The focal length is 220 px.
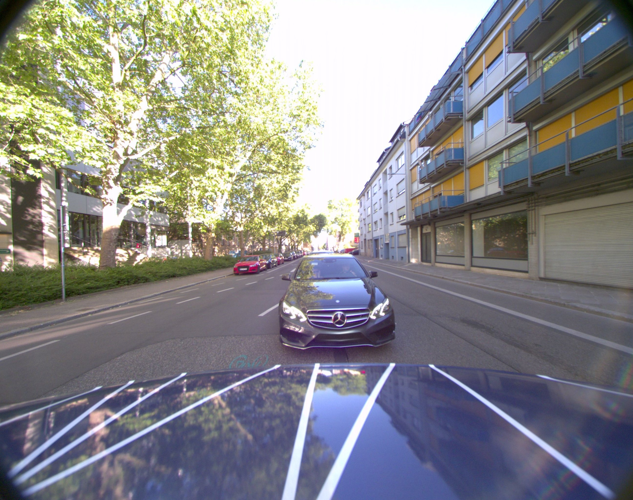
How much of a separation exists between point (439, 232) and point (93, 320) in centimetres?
1905

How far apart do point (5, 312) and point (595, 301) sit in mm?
16402

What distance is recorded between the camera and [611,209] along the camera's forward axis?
262 inches

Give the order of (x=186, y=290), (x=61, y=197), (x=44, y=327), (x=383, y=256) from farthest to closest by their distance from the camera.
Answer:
(x=383, y=256)
(x=61, y=197)
(x=186, y=290)
(x=44, y=327)

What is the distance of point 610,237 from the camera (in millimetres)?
6707

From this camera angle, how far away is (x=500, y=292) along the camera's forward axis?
312 inches

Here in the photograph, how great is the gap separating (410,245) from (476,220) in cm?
888

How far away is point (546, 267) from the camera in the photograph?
28.3 ft

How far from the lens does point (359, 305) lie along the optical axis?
3.41m

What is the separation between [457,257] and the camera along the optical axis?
46.5 feet

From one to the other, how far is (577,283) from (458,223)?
23.2 feet

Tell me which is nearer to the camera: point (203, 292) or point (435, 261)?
point (203, 292)

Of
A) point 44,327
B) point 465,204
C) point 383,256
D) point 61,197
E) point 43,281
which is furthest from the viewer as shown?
point 383,256

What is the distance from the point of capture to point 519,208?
9.70 meters

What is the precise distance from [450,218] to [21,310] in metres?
19.7

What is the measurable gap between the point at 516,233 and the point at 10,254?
1257 inches

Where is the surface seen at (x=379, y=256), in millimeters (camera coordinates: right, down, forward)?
(9054, 627, 32639)

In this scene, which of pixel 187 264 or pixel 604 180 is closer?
pixel 604 180

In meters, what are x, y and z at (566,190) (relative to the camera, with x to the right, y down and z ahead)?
(8.67, -2.17, 7.73)

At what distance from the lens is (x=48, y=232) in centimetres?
1372

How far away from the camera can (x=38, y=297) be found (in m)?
7.01

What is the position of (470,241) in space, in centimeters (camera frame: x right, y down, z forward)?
(883, -62, 1287)

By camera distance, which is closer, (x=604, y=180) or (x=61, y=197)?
(x=604, y=180)
